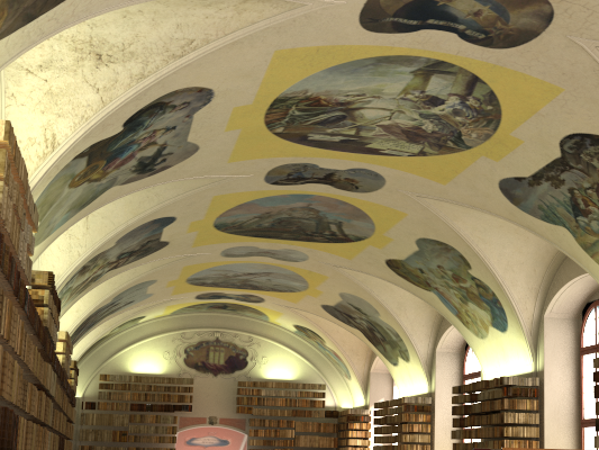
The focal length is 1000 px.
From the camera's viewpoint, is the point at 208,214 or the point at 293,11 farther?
the point at 208,214

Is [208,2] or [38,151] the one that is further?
[38,151]

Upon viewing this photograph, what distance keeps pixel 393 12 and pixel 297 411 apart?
27.0 m

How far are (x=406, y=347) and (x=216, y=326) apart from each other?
1055cm

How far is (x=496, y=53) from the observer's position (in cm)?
1379

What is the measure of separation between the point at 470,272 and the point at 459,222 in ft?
7.49

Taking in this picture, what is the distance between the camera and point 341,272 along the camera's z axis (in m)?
28.4

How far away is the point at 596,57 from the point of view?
1317cm

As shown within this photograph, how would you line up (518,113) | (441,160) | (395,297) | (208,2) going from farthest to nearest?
(395,297), (441,160), (518,113), (208,2)

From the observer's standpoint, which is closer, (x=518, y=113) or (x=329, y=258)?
(x=518, y=113)

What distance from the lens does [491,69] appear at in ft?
46.9

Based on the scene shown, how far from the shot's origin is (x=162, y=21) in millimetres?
12197

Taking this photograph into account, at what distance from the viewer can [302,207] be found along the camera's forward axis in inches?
896

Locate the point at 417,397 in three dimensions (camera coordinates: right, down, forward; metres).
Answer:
(3.54, 5.19, 29.59)

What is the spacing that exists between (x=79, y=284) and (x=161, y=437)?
15443 millimetres

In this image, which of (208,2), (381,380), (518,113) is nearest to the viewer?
(208,2)

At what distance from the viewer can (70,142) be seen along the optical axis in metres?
13.1

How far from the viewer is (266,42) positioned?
13161 millimetres

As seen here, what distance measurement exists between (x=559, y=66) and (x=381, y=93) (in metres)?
3.03

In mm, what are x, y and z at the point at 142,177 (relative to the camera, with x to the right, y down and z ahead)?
(-2650, -797, 17359)

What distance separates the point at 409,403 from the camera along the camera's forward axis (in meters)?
29.8

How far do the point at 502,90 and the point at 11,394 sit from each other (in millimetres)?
8172

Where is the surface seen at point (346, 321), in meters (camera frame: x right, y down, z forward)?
(1.59, 3.23, 33.40)
